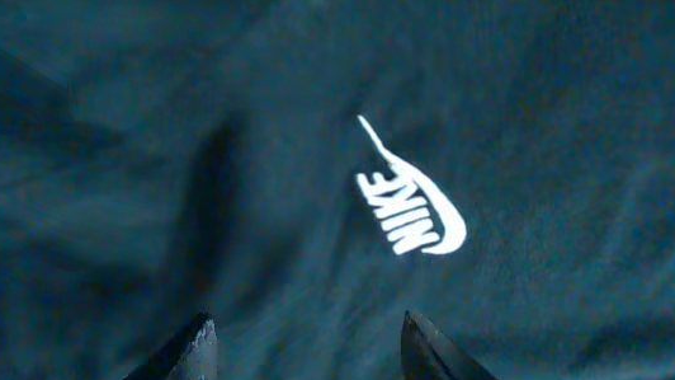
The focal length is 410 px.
1. Okay, the surface at (553, 329) versus the surface at (14, 99): which one's closer to the camera?
the surface at (14, 99)
2. What distance separates the surface at (666, 69) from the surface at (311, 205)?
132 mm
3. Give me the depth of the surface at (113, 198).
101 mm
4. depth check: the surface at (666, 69) vs the surface at (190, 253), which is farther
the surface at (666, 69)
5. How far is the surface at (113, 198) from the surface at (207, 172)?
24 mm
6. If you measured straight from the surface at (14, 99) to the surface at (553, 329) with a ruler, what would you get?
175 mm
